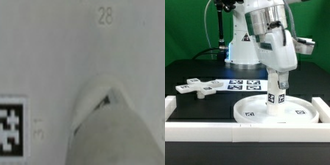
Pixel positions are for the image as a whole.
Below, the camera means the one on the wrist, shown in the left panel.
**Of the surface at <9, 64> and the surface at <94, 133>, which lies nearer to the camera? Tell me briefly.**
The closer one is the surface at <94, 133>.

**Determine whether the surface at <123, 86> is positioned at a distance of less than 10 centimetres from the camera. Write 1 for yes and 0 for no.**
0

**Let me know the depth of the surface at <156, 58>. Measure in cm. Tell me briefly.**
I'd say 14.9 centimetres.

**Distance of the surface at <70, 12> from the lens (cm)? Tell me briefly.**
The depth is 14.9 centimetres.

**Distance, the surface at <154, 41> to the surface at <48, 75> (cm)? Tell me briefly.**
About 7.1 centimetres.

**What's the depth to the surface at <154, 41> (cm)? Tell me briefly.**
I'd estimate 14.8 centimetres.

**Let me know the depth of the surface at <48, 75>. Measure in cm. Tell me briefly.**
15.3 centimetres or so.

